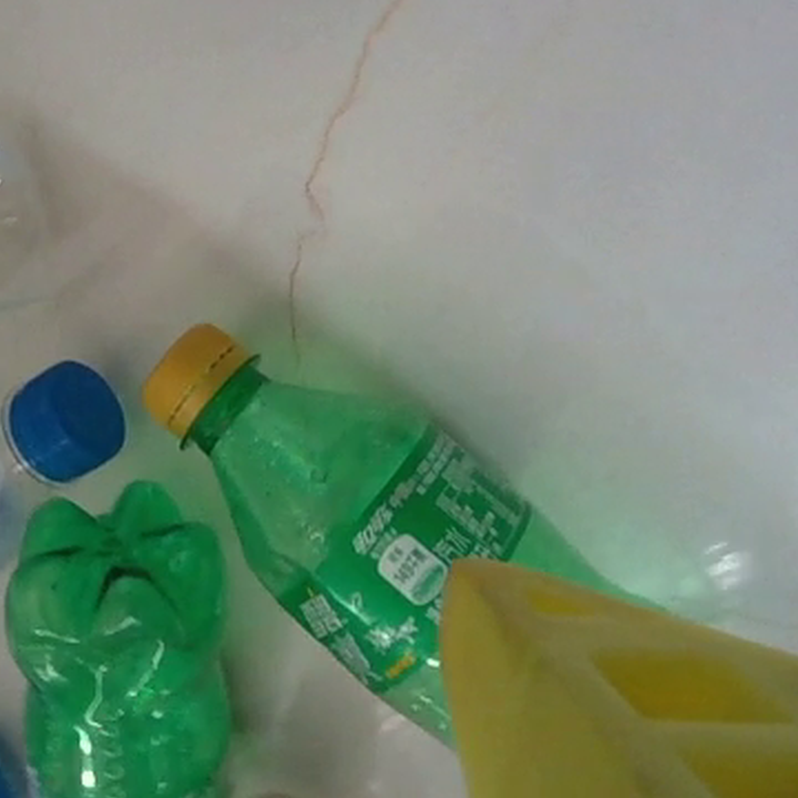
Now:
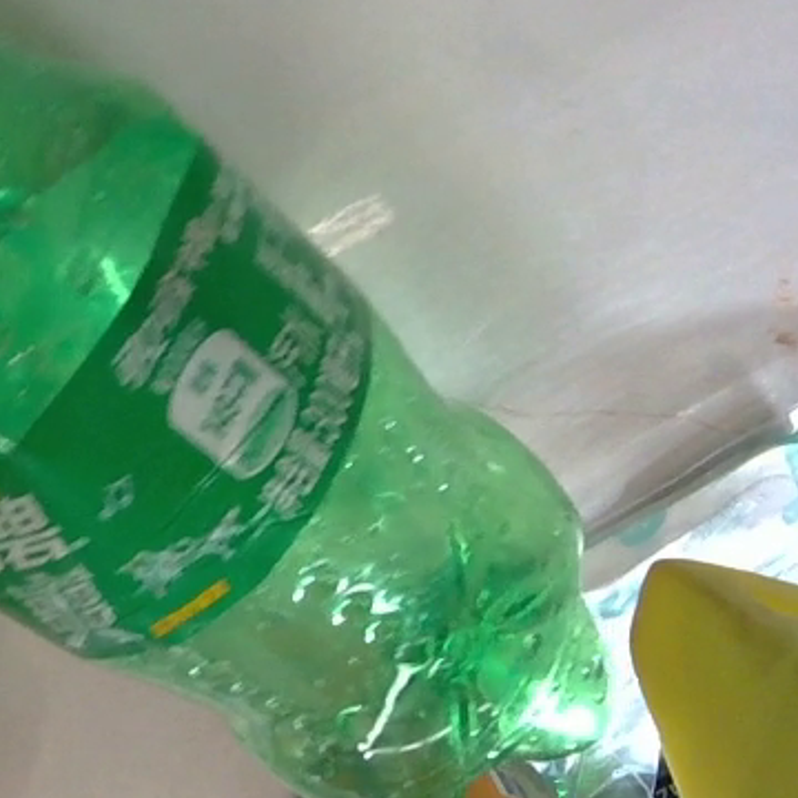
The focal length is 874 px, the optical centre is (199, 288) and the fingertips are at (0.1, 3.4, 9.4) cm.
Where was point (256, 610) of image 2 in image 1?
[429, 672]
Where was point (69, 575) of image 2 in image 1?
[346, 637]
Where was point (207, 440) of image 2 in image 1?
[396, 583]
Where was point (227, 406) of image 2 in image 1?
[407, 570]
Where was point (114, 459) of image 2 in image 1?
[352, 583]
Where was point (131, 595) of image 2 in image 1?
[372, 652]
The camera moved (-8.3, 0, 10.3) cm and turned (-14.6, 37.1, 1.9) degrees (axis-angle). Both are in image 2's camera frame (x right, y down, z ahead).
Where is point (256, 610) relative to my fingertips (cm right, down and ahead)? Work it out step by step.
In image 1: (429, 672)
Lens distortion: small
With the camera's turn undone = (429, 672) rotated by (14.6, -37.1, -1.9) degrees = (-150, 434)
Disparity in x = -150 − 256 = -406 px
Pixels from centre = -150 − 199 = -349 px
Depth = (focal length × move right − pixels from centre × move ahead) / disparity = (874 × (-8.3) − (-349) × 10.3) / (-406) = (-7254.2 − (-3594.7)) / (-406) = -3659.5 / (-406) = 9.0 cm
Right of the camera = (x − centre x) × depth / focal length = (256 − 199) × 9.0 / 874 = 0.6 cm
Down from the camera = (y − centre y) × depth / focal length = (610 − 288) × 9.0 / 874 = 3.3 cm
From the fingertips = (right, down, depth) − fingertips = (0.6, 3.3, 9.0) − (0.1, 3.4, 9.4) = (0.5, -0.1, -0.4) cm
Between the fingers? yes
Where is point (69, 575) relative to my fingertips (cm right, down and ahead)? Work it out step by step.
In image 1: (346, 637)
Lens distortion: small
With the camera's turn undone = (346, 637) rotated by (14.6, -37.1, -1.9) degrees = (-241, 418)
Disparity in x = -241 − 69 = -310 px
Pixels from centre = -241 − 199 = -440 px
Depth = (focal length × move right − pixels from centre × move ahead) / disparity = (874 × (-8.3) − (-440) × 10.3) / (-310) = (-7254.2 − (-4532)) / (-310) = -2722.2 / (-310) = 8.8 cm
Right of the camera = (x − centre x) × depth / focal length = (69 − 199) × 8.8 / 874 = -1.3 cm
Down from the camera = (y − centre y) × depth / focal length = (575 − 288) × 8.8 / 874 = 2.9 cm
From the fingertips = (right, down, depth) − fingertips = (-1.3, 2.9, 8.8) − (0.1, 3.4, 9.4) = (-1.4, -0.5, -0.6) cm
Between the fingers? yes
